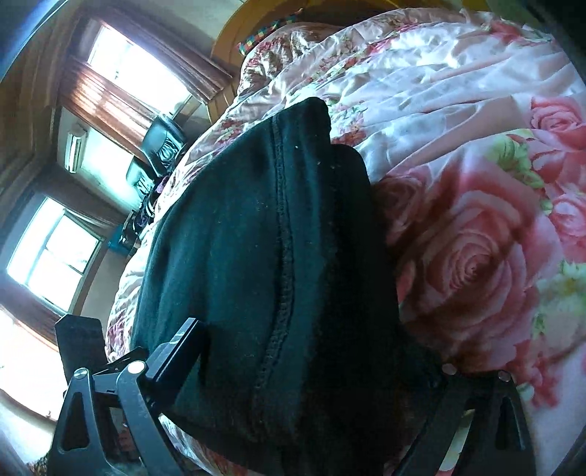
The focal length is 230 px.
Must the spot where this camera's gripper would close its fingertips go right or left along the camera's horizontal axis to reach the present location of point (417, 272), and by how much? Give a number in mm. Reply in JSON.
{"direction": "right", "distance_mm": 61}

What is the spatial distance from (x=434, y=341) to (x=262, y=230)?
99 mm

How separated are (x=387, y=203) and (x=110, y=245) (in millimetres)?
3814

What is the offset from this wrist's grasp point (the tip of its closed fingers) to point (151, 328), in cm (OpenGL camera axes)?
(-11.7, -2.4, -2.4)

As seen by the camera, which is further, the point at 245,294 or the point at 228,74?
the point at 228,74

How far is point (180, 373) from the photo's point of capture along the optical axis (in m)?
0.081

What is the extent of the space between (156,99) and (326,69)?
6.822ft

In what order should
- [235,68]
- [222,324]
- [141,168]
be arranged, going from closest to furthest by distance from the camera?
[222,324] < [235,68] < [141,168]

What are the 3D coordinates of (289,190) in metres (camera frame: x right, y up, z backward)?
(-0.001, 0.033, -0.112)

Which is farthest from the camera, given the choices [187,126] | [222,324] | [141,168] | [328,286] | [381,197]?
[141,168]

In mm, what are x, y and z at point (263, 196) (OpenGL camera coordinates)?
(-15, 33, -121)

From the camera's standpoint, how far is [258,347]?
8.9cm

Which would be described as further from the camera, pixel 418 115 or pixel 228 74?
pixel 228 74

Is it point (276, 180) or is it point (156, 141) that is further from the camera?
point (156, 141)

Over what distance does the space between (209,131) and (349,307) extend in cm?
76.4

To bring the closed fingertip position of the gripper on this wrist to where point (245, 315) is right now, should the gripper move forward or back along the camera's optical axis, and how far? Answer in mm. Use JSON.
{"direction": "back", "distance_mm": 29}

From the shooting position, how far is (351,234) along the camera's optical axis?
0.318ft

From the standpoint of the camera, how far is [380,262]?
9.4 cm

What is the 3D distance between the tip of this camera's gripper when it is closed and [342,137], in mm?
197

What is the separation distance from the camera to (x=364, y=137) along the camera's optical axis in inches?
7.48

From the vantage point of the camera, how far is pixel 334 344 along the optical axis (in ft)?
0.250

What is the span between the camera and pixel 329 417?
0.216ft

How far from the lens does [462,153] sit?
9.4cm

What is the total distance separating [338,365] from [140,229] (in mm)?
2847

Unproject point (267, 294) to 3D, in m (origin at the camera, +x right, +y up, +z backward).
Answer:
(-0.011, -0.017, -0.098)

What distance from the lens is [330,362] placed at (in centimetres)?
7.3

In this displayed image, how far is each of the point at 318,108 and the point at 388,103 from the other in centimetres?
12.3
